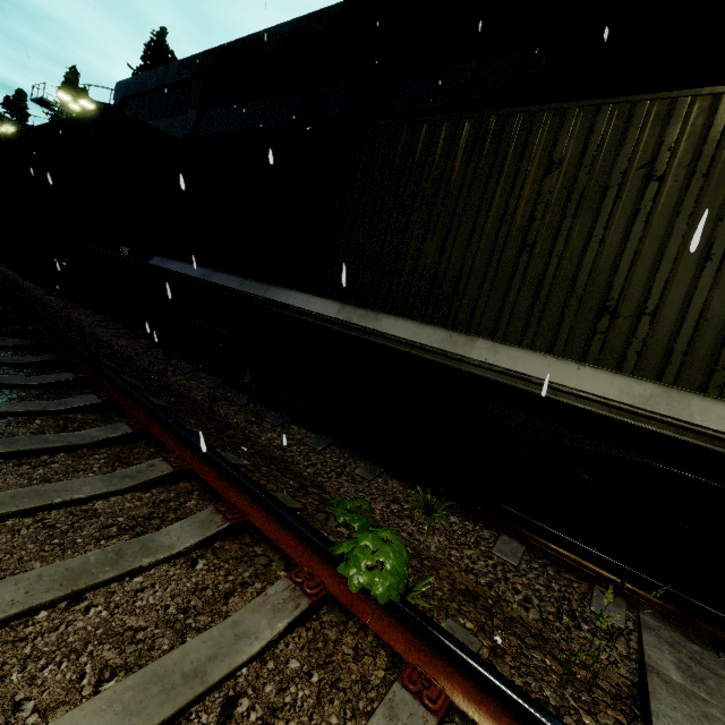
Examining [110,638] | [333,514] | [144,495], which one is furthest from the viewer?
[333,514]

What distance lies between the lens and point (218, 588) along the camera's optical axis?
6.61 ft

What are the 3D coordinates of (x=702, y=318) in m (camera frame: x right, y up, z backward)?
(2.71, 0.35, -2.88)

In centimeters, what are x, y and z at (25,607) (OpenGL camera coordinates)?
(-147, -107, -158)

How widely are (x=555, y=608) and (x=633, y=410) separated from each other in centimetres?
164

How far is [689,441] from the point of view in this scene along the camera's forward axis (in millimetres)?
2709

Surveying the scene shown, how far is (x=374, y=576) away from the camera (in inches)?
72.1

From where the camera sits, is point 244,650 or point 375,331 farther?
point 375,331

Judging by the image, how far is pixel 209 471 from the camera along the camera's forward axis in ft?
9.41

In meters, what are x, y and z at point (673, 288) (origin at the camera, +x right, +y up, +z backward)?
(2.58, 0.62, -3.01)

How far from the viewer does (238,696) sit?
5.02 ft

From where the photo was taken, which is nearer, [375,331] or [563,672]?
[563,672]

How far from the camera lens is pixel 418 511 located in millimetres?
3555

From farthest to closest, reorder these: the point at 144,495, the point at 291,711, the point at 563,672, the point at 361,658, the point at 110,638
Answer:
the point at 144,495 > the point at 563,672 > the point at 361,658 > the point at 110,638 > the point at 291,711

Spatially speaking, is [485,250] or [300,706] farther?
[485,250]

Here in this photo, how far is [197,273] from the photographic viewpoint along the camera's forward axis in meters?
6.74

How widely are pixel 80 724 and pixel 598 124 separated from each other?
16.8ft

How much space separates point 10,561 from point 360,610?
1.80 metres

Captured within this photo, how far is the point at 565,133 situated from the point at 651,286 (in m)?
1.70

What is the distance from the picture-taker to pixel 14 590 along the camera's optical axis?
163 centimetres

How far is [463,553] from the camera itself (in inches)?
122

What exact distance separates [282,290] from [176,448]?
9.95 ft

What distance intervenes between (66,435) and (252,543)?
190cm
